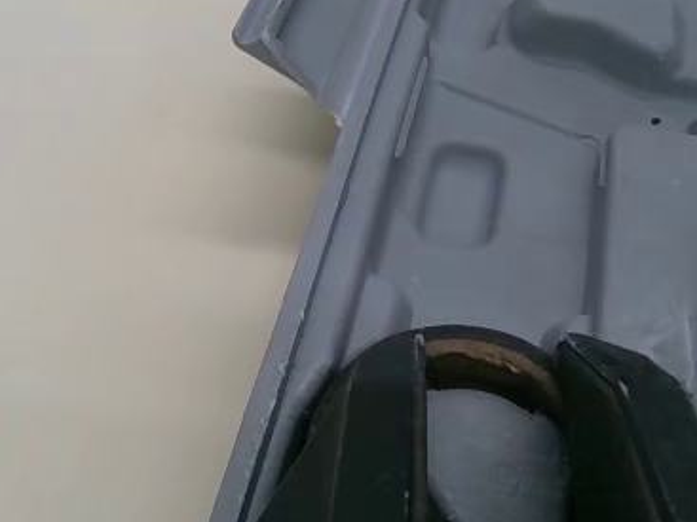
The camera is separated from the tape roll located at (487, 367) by four inches.
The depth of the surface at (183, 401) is five inches.
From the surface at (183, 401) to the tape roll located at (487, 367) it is two inches.
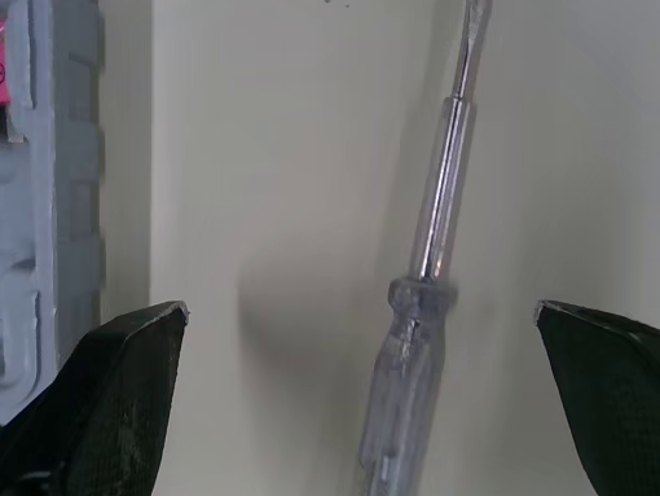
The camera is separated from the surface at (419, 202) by four inches.
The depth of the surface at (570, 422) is three inches.
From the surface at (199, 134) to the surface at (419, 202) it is two inches.
